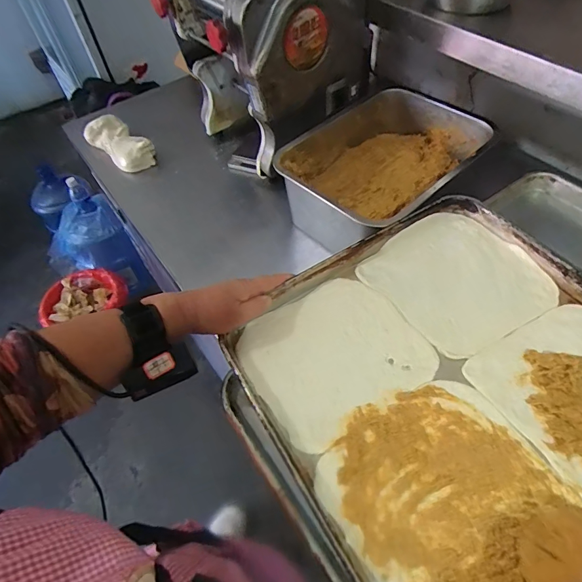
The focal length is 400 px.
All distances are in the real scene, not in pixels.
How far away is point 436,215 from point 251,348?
1.055 feet

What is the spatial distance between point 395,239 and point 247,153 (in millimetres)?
498

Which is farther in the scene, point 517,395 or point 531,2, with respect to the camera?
point 531,2

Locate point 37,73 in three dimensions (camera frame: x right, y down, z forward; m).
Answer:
(-1.335, -1.142, 2.091)

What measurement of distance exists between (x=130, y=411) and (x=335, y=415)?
1.196 m

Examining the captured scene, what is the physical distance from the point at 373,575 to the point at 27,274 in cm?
188.8

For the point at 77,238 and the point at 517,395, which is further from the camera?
the point at 77,238

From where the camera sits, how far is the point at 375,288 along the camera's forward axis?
0.506 meters

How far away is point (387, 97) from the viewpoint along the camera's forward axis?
2.645 ft

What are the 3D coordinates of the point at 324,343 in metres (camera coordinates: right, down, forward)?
(0.039, 0.061, 0.467)

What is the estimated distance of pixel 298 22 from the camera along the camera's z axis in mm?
645

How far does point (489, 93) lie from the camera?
0.946m

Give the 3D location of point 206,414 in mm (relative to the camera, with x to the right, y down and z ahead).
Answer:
(-300, 436, 1405)

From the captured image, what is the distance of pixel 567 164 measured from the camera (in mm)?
853

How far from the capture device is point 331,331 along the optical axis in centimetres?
47.4

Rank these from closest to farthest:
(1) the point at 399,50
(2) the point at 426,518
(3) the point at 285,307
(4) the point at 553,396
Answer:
(2) the point at 426,518
(4) the point at 553,396
(3) the point at 285,307
(1) the point at 399,50

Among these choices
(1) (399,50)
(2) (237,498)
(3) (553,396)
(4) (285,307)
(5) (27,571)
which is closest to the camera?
(5) (27,571)

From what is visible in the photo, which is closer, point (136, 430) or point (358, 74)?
point (358, 74)

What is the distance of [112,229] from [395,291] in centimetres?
116.5

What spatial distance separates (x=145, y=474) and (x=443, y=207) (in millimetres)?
1253

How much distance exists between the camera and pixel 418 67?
1.036 meters

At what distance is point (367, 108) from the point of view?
31.58 inches

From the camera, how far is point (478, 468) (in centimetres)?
37.7
